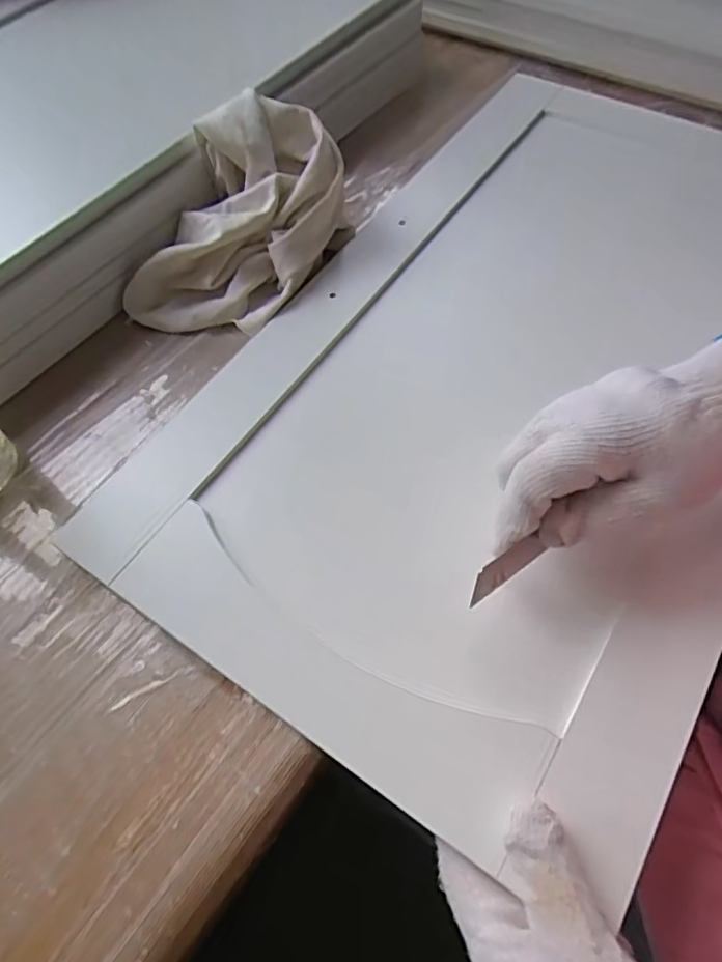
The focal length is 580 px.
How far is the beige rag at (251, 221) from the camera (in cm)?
42.6
